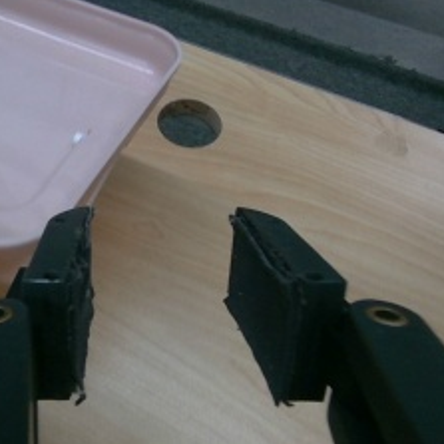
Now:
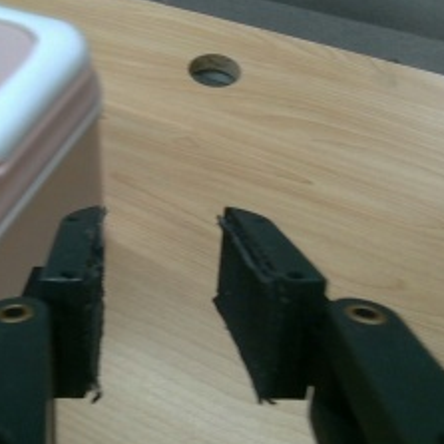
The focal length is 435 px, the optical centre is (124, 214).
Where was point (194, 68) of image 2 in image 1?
[165, 115]
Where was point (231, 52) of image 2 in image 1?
[211, 98]
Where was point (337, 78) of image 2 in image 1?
[337, 140]
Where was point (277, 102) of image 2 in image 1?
[263, 172]
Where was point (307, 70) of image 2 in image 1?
[301, 127]
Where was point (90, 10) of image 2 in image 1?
hidden
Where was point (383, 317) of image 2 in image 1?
on the gripper
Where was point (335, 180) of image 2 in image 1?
hidden
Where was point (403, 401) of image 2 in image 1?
on the gripper
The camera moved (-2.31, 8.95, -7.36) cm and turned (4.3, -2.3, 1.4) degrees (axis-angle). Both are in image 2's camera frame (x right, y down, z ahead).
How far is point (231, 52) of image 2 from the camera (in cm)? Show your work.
Same point in image 1: (211, 98)
Lens distortion: small
Without the rotation = (211, 98) rotated by (-4.3, 2.3, -1.4) degrees = (225, 129)
Shift in y = 129 - 52 = 77 px
Pixels from centre = 129 - 214 = -85 px
Depth = (focal length × move down - pixels from centre × move ahead) / shift = (435 × 8.95 - (-85) × (-7.36)) / 77 = (3893.25 - 625.6) / 77 = 3267.65 / 77 = 42.4 cm
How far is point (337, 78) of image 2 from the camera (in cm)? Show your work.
Same point in image 1: (337, 140)
Lens distortion: small
Without the rotation = (337, 140) rotated by (-4.3, 2.3, -1.4) degrees = (355, 167)
Shift in y = 167 - 78 = 89 px
Pixels from centre = 167 - 214 = -47 px
Depth = (focal length × move down - pixels from centre × move ahead) / shift = (435 × 8.95 - (-47) × (-7.36)) / 89 = (3893.25 - 345.92) / 89 = 3547.33 / 89 = 39.9 cm
